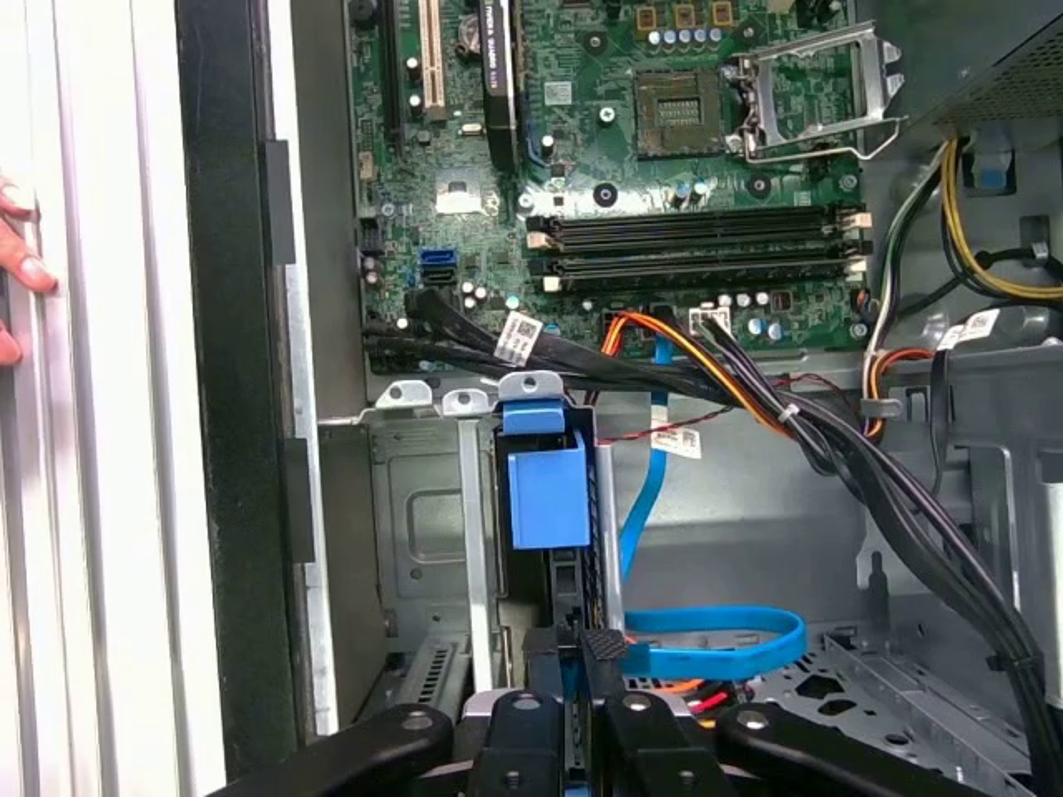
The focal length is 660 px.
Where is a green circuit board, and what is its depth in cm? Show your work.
Position in the image: (434, 191)
Opposite edges: (356, 176), (859, 176)
Span in pixels = 859 - 356 = 503 px
Actual span ≈ 24.4 cm
Distance from the camera = focal length × actual span / span in pixels = 660 × 24.4 / 503 = 32.0 cm
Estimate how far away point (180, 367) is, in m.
0.339
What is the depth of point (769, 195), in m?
0.320
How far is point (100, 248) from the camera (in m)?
0.340
